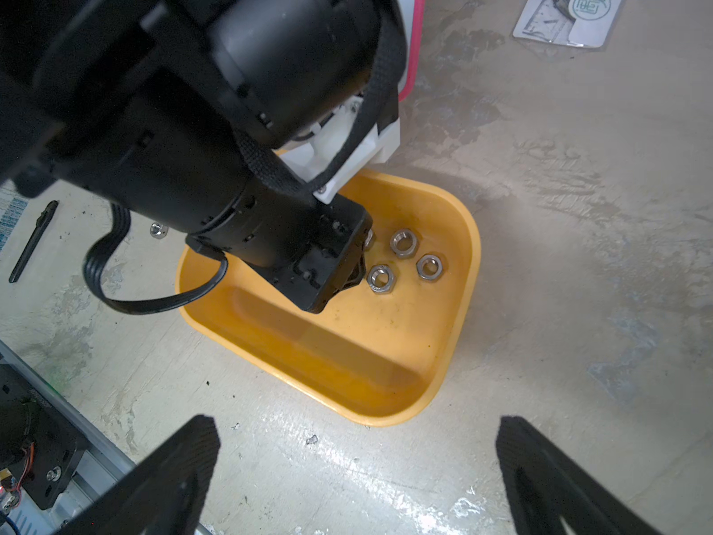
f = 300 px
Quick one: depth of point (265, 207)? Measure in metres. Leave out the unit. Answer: 0.138
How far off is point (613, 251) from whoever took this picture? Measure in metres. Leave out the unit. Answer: 0.238
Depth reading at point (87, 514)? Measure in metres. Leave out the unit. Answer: 0.061
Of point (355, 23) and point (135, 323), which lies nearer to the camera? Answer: point (355, 23)
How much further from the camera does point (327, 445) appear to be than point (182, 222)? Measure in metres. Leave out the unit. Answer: 0.147
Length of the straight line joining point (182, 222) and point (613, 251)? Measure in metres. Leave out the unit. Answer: 0.298
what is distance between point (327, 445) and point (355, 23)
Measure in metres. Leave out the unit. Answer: 0.279
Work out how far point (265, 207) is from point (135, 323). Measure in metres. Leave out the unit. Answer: 0.333
